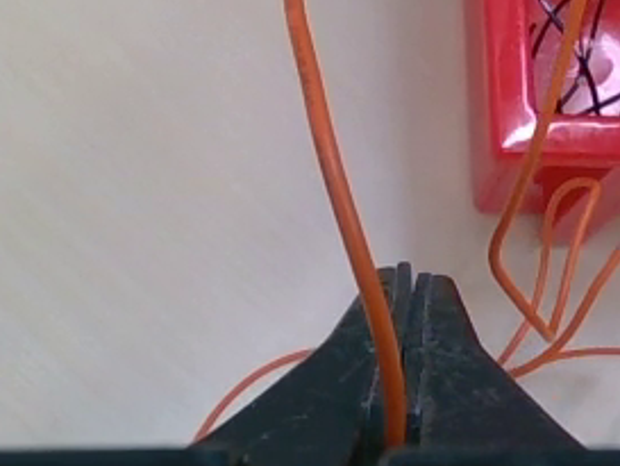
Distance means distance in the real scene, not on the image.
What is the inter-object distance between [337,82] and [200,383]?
0.096 metres

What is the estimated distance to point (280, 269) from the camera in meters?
0.258

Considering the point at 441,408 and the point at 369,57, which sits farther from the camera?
the point at 369,57

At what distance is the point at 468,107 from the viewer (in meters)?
0.269

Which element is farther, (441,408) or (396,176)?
(396,176)

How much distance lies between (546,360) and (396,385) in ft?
0.546

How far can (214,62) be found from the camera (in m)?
0.274

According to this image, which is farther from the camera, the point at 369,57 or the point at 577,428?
the point at 369,57

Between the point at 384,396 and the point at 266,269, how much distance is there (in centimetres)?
16.7

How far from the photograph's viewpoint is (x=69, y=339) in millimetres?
254

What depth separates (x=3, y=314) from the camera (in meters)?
0.256

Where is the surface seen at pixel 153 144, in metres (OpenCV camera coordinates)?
(-0.045, -0.026, 0.268)

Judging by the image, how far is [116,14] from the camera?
278 millimetres

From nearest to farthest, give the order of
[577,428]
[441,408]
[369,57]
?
[441,408] → [577,428] → [369,57]

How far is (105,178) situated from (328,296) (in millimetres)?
72

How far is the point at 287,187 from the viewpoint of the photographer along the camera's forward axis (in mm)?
264

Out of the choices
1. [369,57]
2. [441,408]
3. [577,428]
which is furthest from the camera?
[369,57]

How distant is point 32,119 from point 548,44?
0.156 m

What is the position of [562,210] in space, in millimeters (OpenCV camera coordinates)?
(67, -6, 230)

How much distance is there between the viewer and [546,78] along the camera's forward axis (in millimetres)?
267

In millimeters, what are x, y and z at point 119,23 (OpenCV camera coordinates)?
(-57, -63, 278)

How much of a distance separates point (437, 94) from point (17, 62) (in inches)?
4.91

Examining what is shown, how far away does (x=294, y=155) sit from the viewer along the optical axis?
0.874ft
